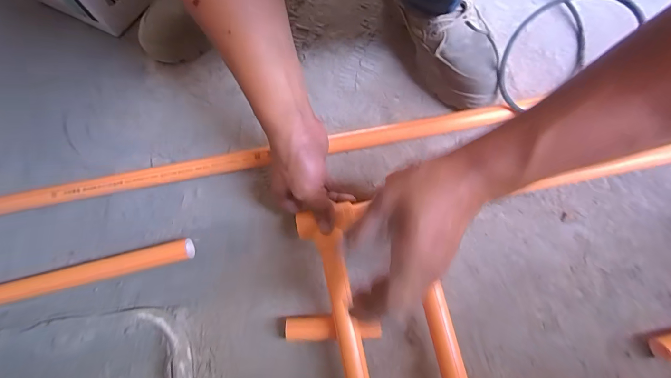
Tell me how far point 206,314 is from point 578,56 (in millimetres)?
643

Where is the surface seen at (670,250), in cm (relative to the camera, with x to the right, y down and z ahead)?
(41.7, 7.6, 40.4)

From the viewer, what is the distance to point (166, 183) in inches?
17.60

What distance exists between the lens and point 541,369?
1.190 ft

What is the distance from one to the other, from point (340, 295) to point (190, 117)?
351 millimetres

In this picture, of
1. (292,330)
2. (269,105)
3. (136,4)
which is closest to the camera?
(269,105)

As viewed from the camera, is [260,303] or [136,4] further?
[136,4]

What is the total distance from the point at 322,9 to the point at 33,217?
0.53m

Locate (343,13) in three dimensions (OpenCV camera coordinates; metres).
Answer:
(0.014, -0.299, 0.551)

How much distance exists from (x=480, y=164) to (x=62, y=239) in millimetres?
520

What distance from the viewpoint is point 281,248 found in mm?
419

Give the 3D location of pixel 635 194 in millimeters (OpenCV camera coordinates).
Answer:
(393, 7, 425)

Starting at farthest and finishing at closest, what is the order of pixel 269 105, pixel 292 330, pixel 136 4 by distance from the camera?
1. pixel 136 4
2. pixel 292 330
3. pixel 269 105

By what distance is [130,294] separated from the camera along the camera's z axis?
0.41 meters

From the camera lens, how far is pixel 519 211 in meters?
0.42

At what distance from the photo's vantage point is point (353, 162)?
45.5 cm

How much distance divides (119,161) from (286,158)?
0.933ft

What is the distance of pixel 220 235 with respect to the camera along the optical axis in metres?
0.43

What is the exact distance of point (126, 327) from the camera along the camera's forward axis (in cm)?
38.0

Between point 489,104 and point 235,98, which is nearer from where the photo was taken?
point 489,104

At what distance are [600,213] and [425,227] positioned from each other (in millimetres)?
334

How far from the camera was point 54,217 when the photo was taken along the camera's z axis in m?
0.45
